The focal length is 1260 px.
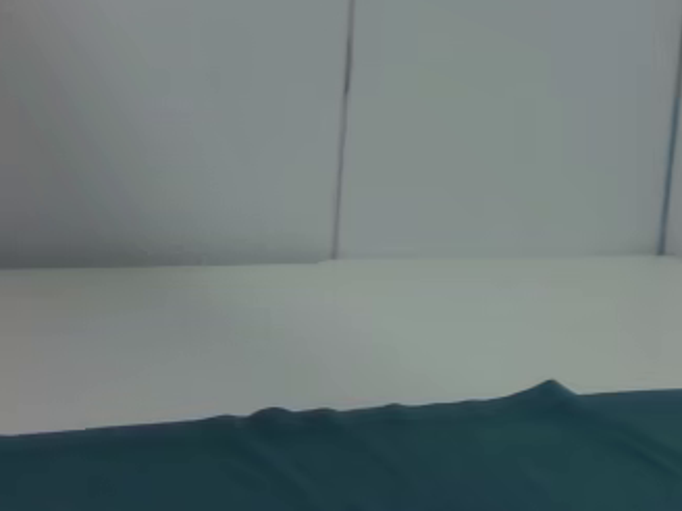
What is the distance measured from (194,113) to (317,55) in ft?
0.414

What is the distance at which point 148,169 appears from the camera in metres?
1.069

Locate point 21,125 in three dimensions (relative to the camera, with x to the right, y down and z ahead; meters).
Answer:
(-0.260, -0.106, 1.018)

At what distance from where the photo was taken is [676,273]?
4.110ft

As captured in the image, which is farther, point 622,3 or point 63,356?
point 622,3

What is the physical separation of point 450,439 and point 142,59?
1.653ft

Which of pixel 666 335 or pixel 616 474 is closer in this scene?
pixel 616 474

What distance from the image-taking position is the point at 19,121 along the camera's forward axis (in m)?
1.016

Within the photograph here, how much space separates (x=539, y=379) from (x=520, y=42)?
49.4 cm

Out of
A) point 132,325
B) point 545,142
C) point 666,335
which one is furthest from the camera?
point 545,142

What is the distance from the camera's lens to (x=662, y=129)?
1.336m

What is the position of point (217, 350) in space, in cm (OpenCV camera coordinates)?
(-8.1, 6.2, 82.6)

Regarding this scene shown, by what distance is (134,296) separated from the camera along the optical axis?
0.962m

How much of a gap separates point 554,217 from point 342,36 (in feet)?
1.004

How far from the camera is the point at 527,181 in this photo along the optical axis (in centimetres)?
125.9

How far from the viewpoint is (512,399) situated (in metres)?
0.758

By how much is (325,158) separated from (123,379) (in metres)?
0.443

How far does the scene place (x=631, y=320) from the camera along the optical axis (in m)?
1.021

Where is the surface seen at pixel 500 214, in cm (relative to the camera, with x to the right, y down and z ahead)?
(15.5, -4.0, 124.8)

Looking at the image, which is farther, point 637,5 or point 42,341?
point 637,5

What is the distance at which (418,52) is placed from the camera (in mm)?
1169

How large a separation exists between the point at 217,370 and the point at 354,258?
41.1 centimetres

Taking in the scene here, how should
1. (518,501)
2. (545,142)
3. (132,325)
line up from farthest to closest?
(545,142)
(132,325)
(518,501)
